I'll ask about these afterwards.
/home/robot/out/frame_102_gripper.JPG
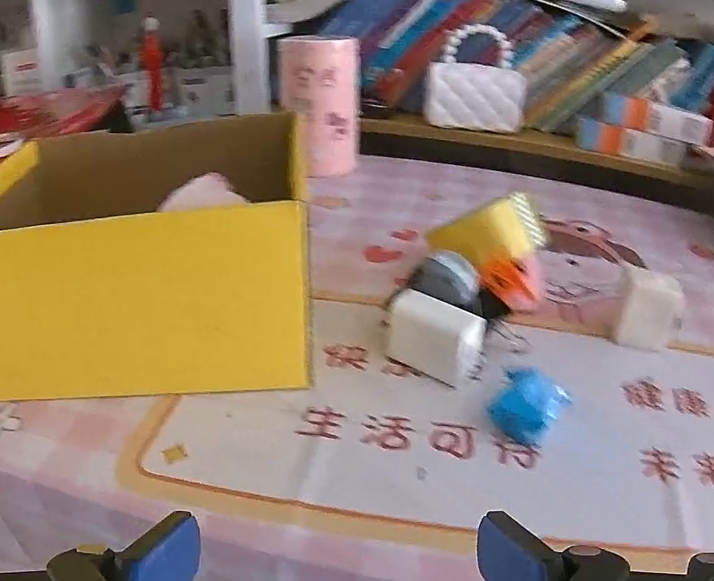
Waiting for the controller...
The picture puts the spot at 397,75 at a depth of 77.2cm.
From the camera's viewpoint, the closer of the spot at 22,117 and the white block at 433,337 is the white block at 433,337.
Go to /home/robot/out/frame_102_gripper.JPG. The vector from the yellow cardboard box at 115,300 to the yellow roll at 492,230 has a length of 25.1cm.
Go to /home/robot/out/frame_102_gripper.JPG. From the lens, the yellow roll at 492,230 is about 40.1cm away.
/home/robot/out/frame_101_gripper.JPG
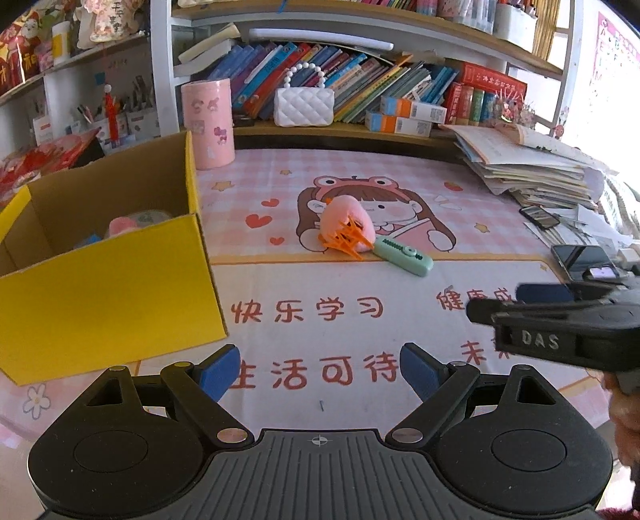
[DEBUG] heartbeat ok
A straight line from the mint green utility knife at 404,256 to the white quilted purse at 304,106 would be 41.9cm long.
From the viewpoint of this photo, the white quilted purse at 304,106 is 53.9cm away.
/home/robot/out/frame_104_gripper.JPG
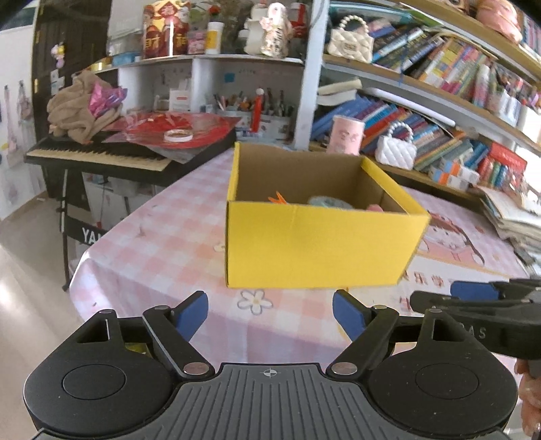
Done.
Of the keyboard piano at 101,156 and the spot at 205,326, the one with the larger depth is the keyboard piano at 101,156.
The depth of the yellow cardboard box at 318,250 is 27.0cm.
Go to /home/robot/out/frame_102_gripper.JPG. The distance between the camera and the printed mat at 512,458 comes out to 29.7cm.
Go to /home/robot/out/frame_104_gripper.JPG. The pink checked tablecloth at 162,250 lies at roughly 33.2cm from the camera.
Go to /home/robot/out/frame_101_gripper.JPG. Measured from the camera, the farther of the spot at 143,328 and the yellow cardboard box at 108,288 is the spot at 143,328.
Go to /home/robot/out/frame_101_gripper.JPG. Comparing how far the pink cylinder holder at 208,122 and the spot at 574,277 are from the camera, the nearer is the spot at 574,277.
